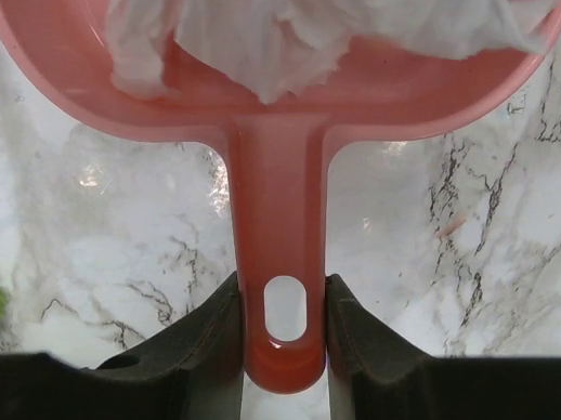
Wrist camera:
- please estimate depth for the spot at 179,28
No need to be exact.
- 11 centimeters
- Tell me the distance from the camera to the spot at 162,270. No need to be exact.
- 18 centimeters
- Find the depth of the spot at 51,220. No need to be exact.
- 17 centimeters
- Checking: how far is the spot at 179,28 from the spot at 439,1? No need to be exact.
- 7 centimeters
